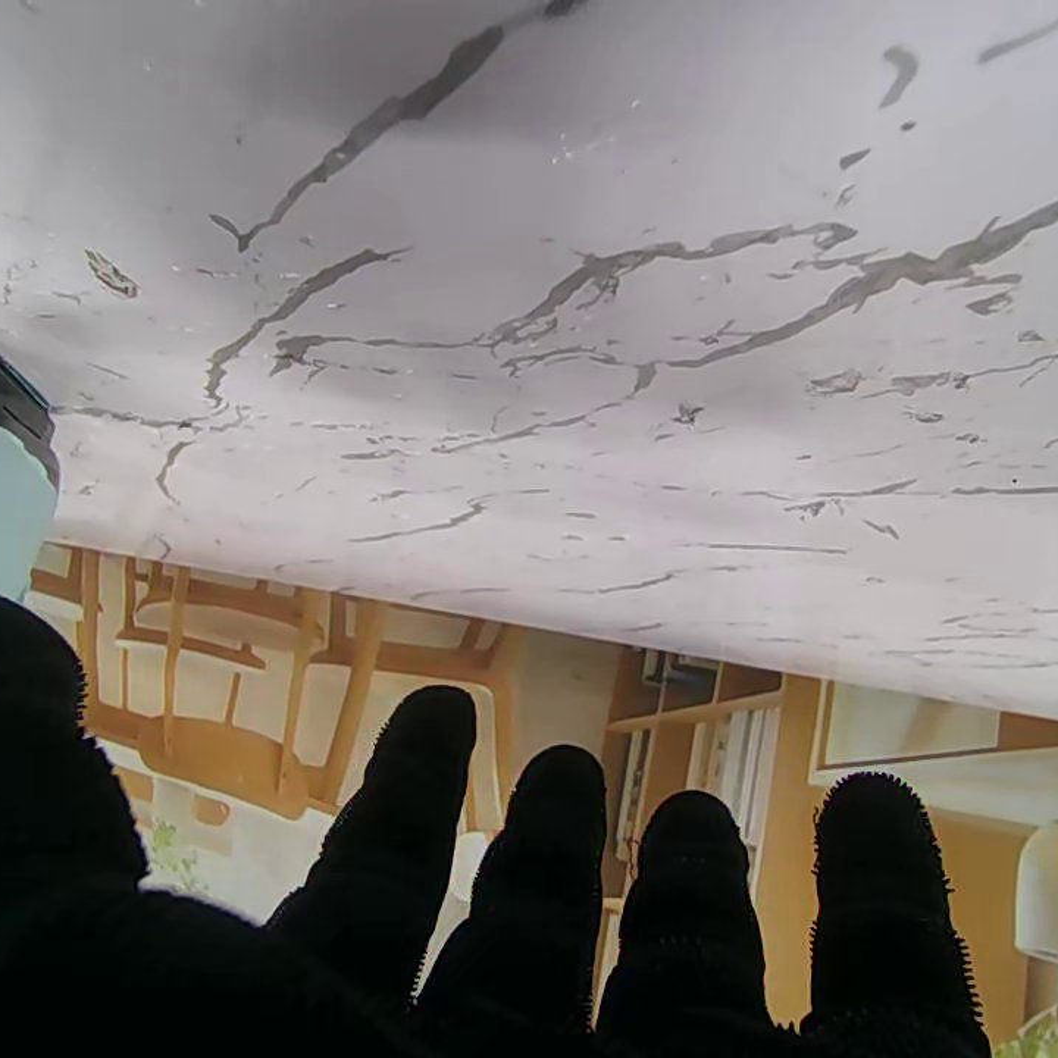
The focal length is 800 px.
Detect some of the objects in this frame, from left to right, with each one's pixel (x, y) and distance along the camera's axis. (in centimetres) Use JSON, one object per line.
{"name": "wooden chair", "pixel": [72, 595], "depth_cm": 72.9}
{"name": "green plant", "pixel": [169, 857], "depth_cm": 68.1}
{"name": "wooden chair", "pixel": [174, 613], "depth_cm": 68.6}
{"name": "wooden chair", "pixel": [368, 638], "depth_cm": 61.1}
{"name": "wooden bookshelf", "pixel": [659, 741], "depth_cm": 53.1}

